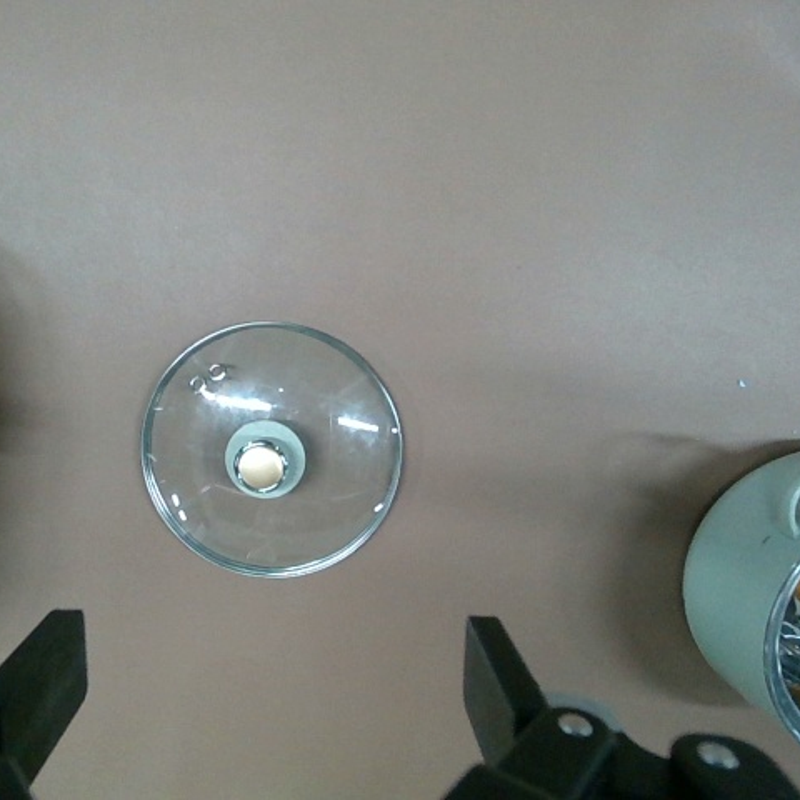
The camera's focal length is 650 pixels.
1. Estimate the straight-line distance from the gripper tips to the lid at column 272, row 429.
A) 0.402 m B) 0.579 m
A
